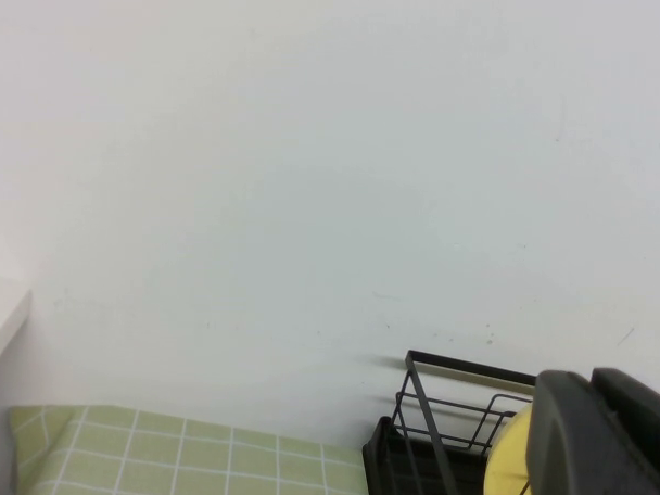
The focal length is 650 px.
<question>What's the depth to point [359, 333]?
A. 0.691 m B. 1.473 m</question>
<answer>A</answer>
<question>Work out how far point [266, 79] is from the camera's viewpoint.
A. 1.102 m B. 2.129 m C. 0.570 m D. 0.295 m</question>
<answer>C</answer>
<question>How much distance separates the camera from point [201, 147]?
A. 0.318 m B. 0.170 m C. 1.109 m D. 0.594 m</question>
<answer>D</answer>
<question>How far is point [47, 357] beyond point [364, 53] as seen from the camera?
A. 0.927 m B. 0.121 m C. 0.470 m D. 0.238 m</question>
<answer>B</answer>
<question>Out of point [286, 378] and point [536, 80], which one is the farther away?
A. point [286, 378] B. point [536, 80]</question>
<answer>A</answer>
